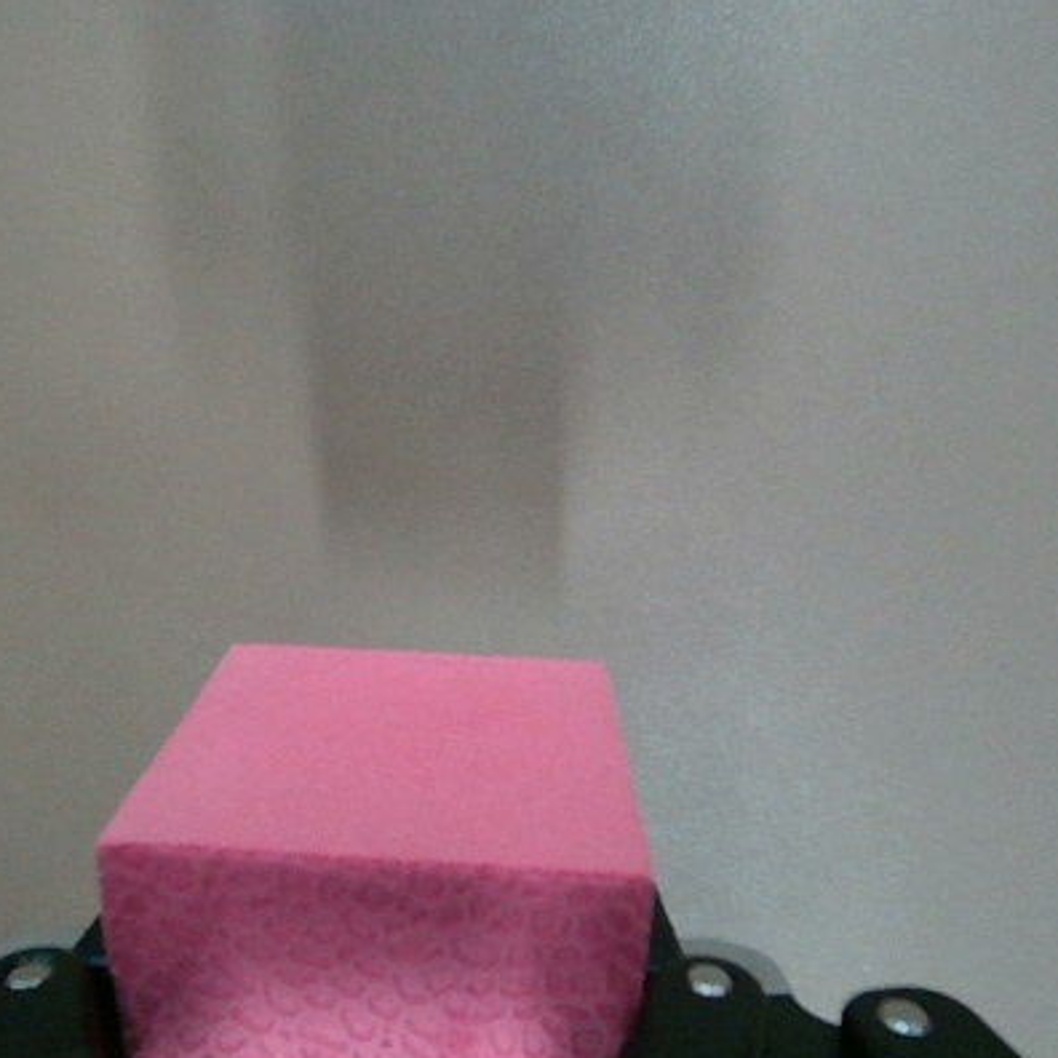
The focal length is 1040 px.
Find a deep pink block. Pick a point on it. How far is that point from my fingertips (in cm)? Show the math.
Where the fingertips would meet: at (400, 913), depth ~ 16.4 cm
Deep pink block: at (378, 872), depth ~ 11.0 cm
Forward = object depth - fingertip depth = 11.0 - 16.4 = -5.4 cm
Right of the fingertips ~ 0.1 cm
Down from the fingertips ~ -2.5 cm
Distance = sqrt(forward**2 + right**2 + down**2) = sqrt((-5.4)**2 + 0.1**2 + (-2.5)**2) = 6.0 cm
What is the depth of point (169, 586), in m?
0.29
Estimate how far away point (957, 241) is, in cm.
24.1
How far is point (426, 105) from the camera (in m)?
0.25
